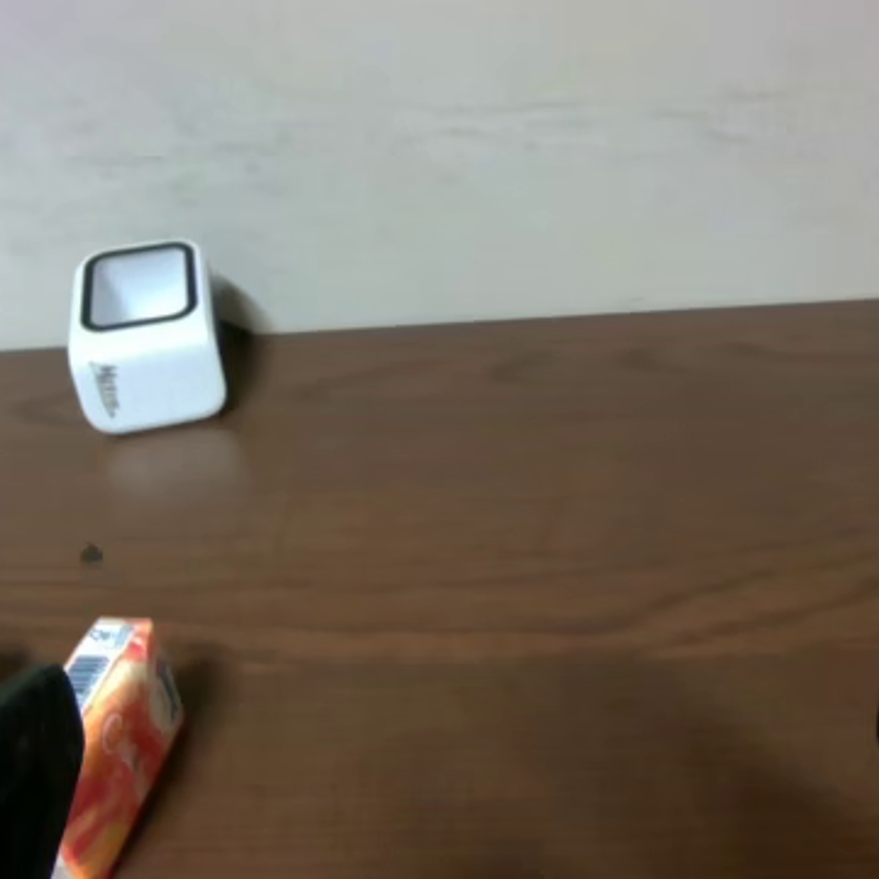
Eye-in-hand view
Which way should I jog the tool to line it up with the red packet at <118, 667>, left or right?
Left
How far ahead, along the approach direction, is the red packet at <118, 667> from the gripper fingers? Round it.
13 cm
